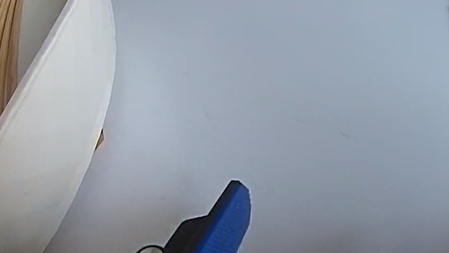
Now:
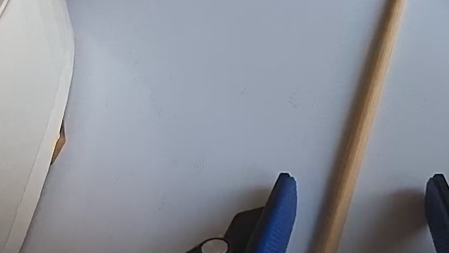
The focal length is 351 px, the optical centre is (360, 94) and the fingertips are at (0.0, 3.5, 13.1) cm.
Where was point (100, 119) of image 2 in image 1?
[138, 122]
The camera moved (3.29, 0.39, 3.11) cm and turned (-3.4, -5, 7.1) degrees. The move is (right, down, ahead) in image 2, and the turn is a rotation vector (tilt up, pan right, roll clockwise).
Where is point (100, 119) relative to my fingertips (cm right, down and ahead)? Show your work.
In image 1: (138, 122)
Lens distortion: too large to triangulate
Estimated depth ≈ 14.8 cm
Right of the camera ≈ -13.8 cm
Down from the camera ≈ 1.3 cm
From the fingertips = (right, down, depth) - fingertips = (-13.8, 1.3, 14.8) - (0.0, 3.5, 13.1) = (-13.8, -2.2, 1.7) cm
Between the fingers? no
